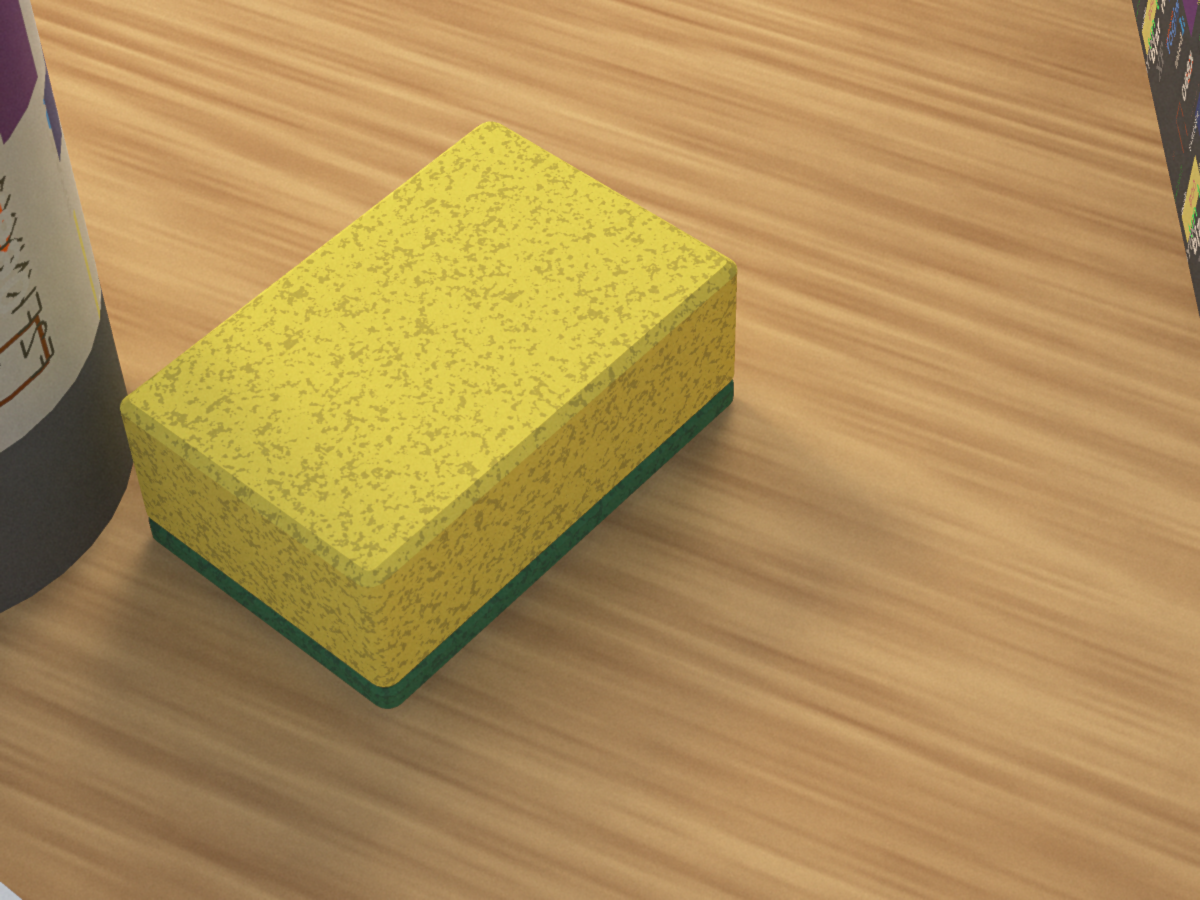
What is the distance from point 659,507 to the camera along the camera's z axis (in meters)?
0.484

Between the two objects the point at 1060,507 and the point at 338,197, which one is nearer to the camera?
the point at 1060,507

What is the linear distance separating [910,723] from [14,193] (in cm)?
18.2

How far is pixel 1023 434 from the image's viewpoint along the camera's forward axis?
1.622 ft

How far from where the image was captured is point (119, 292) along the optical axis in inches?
20.67

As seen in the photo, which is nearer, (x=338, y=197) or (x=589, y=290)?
(x=589, y=290)

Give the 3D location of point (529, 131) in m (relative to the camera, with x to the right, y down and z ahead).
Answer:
(-0.016, -0.071, 0.555)

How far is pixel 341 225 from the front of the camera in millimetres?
537

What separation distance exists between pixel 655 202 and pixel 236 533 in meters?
0.136

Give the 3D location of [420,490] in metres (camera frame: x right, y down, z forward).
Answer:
(-0.031, 0.007, 0.437)

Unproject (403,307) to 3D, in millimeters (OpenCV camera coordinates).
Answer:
(-37, -27, 466)

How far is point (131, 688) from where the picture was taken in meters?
0.459

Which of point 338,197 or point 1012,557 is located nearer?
point 1012,557

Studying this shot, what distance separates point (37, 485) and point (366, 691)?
0.071 metres

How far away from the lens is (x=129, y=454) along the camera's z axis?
1.612 ft

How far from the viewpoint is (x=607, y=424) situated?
1.517 ft

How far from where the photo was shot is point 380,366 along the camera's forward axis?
1.497 feet

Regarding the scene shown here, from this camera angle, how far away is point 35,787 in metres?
0.446

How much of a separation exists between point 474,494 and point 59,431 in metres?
0.079

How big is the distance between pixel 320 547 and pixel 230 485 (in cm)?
2.2
